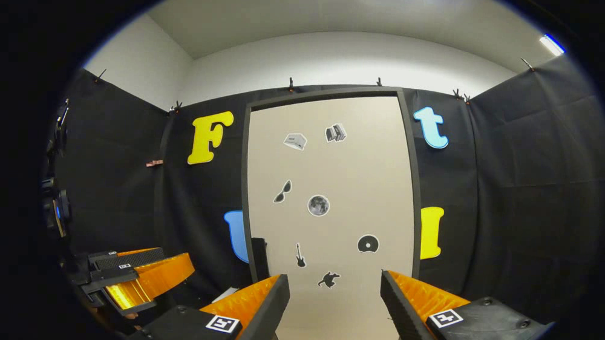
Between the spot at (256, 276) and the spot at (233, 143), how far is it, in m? Close to 0.779 m.
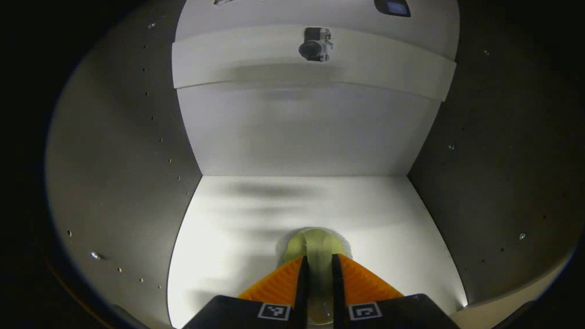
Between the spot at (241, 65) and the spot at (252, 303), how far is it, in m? Close to 0.227 m.
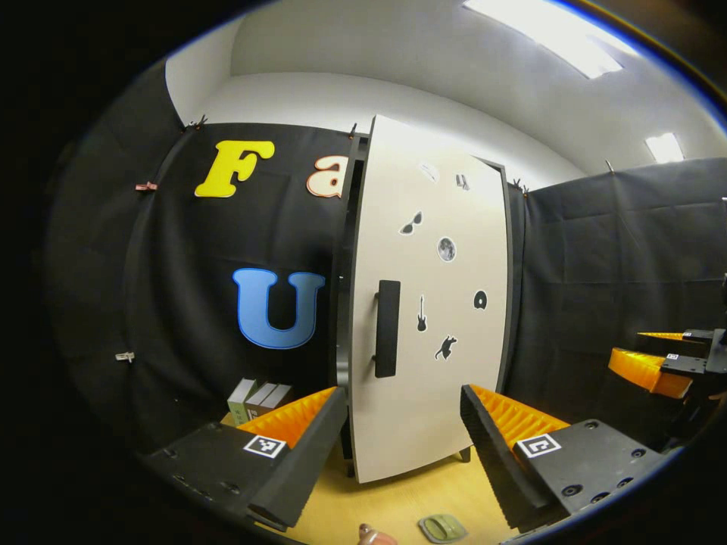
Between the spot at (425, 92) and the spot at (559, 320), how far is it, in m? Close to 1.619 m.
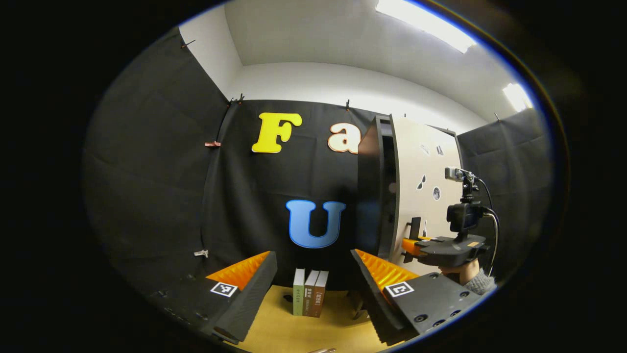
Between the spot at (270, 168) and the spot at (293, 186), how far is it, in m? Close to 0.163 m.
